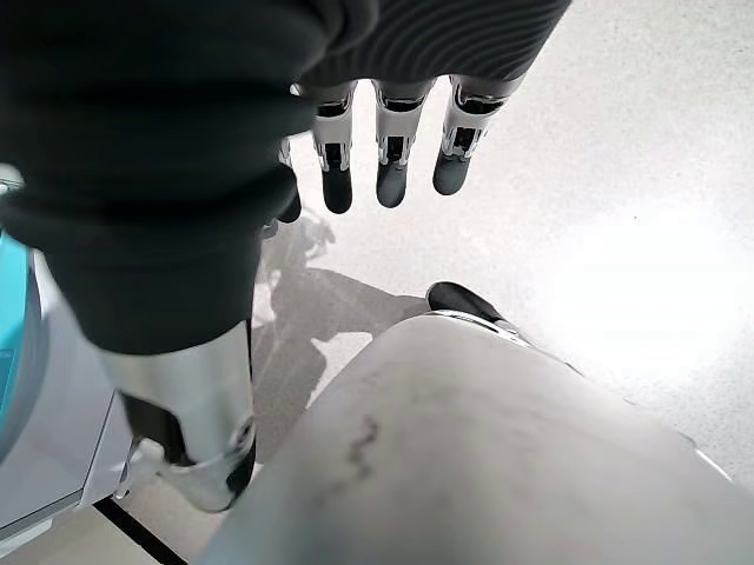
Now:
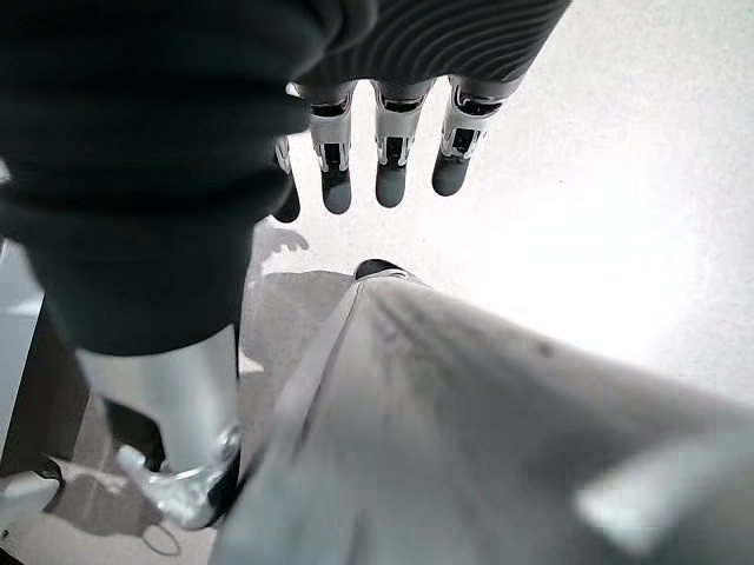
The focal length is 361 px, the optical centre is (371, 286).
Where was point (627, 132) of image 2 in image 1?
[717, 173]
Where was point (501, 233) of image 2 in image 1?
[578, 267]
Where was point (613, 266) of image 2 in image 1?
[695, 306]
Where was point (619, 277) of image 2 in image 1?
[700, 317]
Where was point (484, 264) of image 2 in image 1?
[559, 295]
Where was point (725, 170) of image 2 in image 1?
out of view
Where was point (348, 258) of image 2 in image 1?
[425, 282]
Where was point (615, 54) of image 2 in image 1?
[708, 96]
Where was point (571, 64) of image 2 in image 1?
[660, 105]
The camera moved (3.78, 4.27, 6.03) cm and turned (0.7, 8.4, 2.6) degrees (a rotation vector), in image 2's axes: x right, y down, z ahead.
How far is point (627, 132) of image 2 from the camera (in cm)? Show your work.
Match in image 1: (717, 173)
Lens distortion: small
Corrected for the turn = (717, 173) rotated by (-0.7, -8.4, -2.6) degrees = (622, 178)
Shift in y = 178 - 132 = 46 px
Pixels from centre = 178 - 286 = -108 px
Depth = (focal length * move down - pixels from centre * move ahead) / shift = (361 * 4.27 - (-108) * 6.03) / 46 = (1541.47 - (-651.24)) / 46 = 2192.71 / 46 = 47.7 cm
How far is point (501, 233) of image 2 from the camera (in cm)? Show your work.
Match in image 1: (578, 267)
Lens distortion: small
Corrected for the turn = (578, 267) rotated by (-0.7, -8.4, -2.6) degrees = (512, 265)
Shift in y = 265 - 233 = 32 px
Pixels from centre = 265 - 286 = -21 px
Depth = (focal length * move down - pixels from centre * move ahead) / shift = (361 * 4.27 - (-21) * 6.03) / 32 = (1541.47 - (-126.63)) / 32 = 1668.1 / 32 = 52.1 cm
